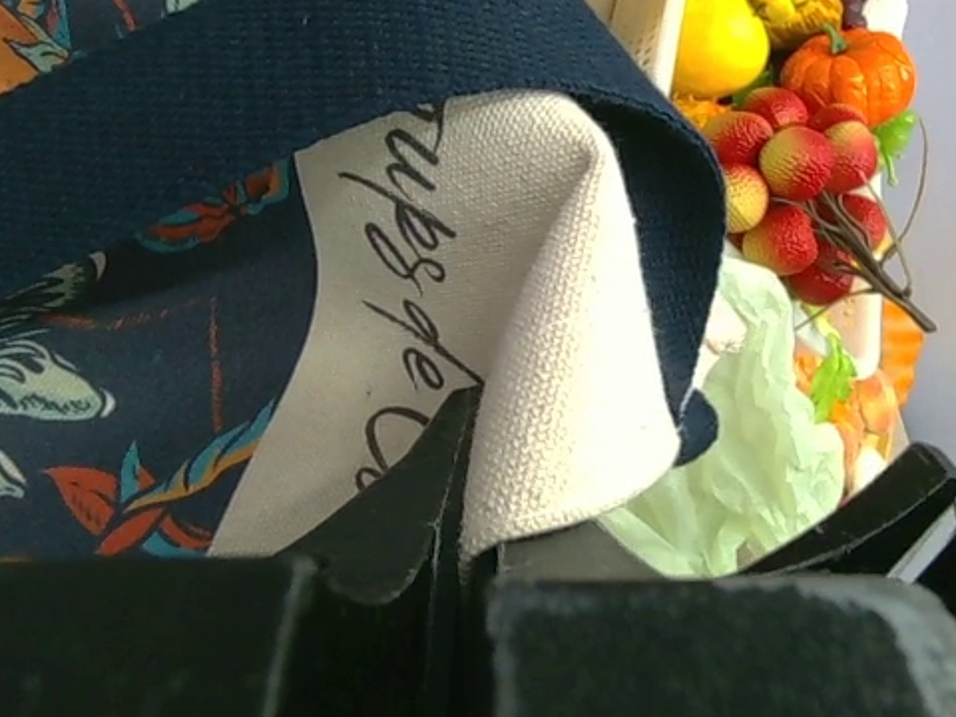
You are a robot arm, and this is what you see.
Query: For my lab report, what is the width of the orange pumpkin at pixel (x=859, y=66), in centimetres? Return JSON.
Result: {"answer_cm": 8}
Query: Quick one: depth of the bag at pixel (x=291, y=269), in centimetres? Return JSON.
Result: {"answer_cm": 15}
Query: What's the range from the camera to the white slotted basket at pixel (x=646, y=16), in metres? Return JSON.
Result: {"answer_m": 0.49}
